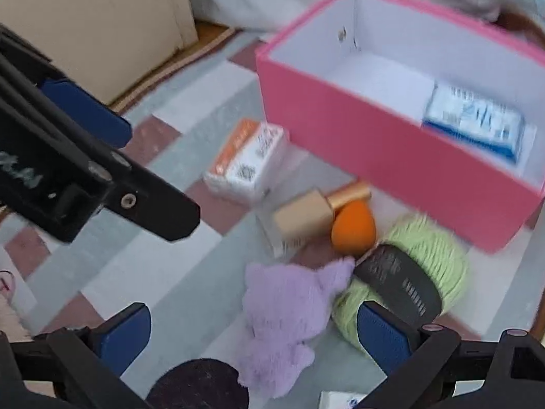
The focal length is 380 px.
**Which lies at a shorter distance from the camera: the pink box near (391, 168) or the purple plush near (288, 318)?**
the purple plush

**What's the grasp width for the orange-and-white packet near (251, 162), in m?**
approx. 0.059 m

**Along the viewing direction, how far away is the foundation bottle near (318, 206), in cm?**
approx. 33.2 cm

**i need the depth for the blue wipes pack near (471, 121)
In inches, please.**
approx. 14.6 in

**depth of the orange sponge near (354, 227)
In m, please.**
approx. 0.318 m

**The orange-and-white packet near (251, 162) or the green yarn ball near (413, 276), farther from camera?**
the orange-and-white packet

